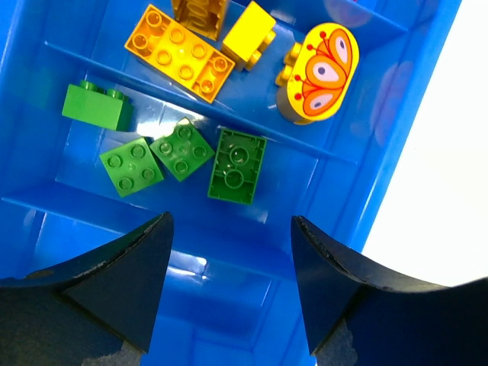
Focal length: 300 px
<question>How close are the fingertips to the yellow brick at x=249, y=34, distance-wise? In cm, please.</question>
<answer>Approximately 11.6 cm</answer>
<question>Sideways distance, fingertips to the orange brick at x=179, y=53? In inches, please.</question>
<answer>Left 1.4 in</answer>
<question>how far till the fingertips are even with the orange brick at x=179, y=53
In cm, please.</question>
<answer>Approximately 10.3 cm</answer>
